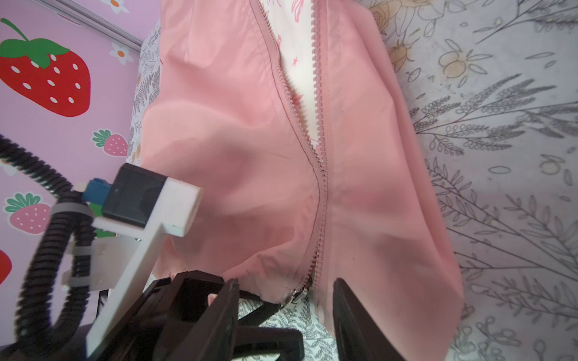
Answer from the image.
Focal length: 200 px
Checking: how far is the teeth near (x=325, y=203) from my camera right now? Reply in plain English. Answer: 14.2 cm or so.
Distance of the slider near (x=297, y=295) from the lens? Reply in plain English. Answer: I'd estimate 17.0 cm.
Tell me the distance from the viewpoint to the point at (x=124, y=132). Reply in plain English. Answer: About 64.5 cm from the camera.
